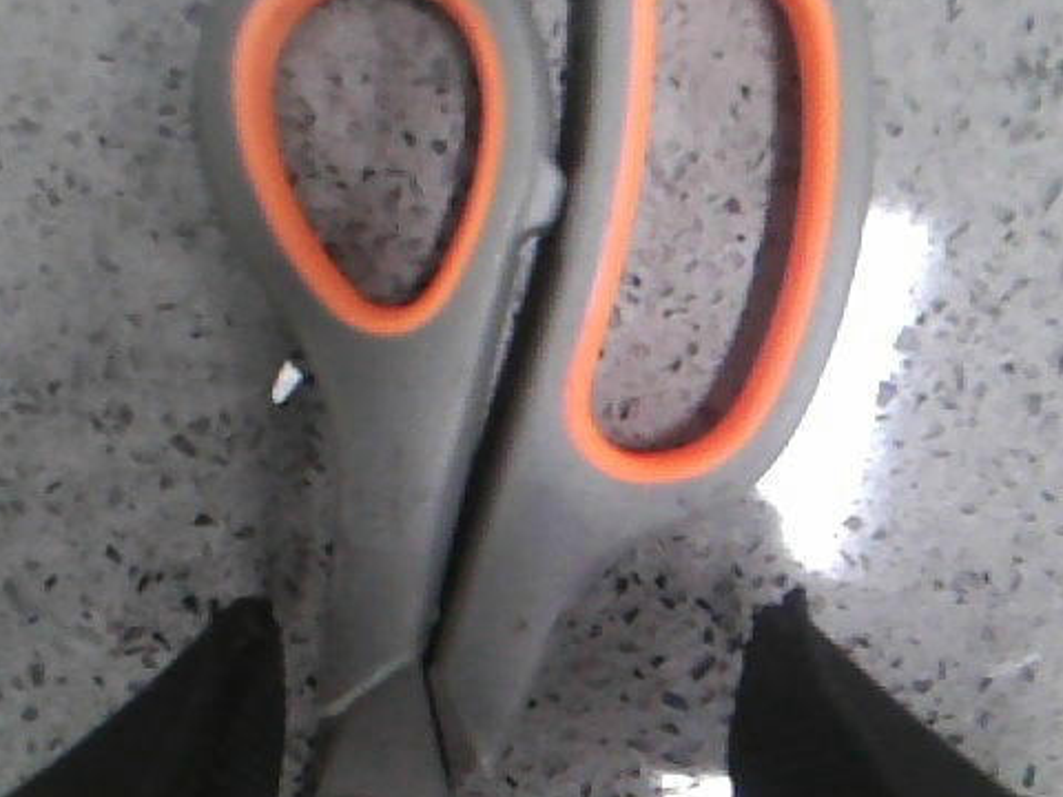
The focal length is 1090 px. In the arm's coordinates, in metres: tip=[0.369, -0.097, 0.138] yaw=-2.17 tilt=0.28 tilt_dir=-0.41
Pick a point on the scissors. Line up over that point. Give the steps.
Scissors: pixel (486, 497)
Where the gripper would land: (515, 641)
Gap right in the picture ≈ -0.003 m
Gap up in the picture ≈ 0.017 m
Picture right, in the arm's axes = (cos(yaw), sin(yaw)) = (cos(-2.17), sin(-2.17)) = (-0.564, -0.826)
Picture up, in the arm's axes = (-sin(yaw), cos(yaw)) = (0.826, -0.564)
Move = gap right × picture right + gap up × picture up = -0.003 × (-0.564, -0.826) + 0.017 × (0.826, -0.564) = (0.016, -0.007) m
Target = tip + move = (0.369, -0.097) + (0.016, -0.007) = (0.385, -0.104) m
Distance to move = √(0.016² + (-0.007)²) = 0.017 m
Lined up already (within 0.02 m)? 0.017 < 0.02, so yes
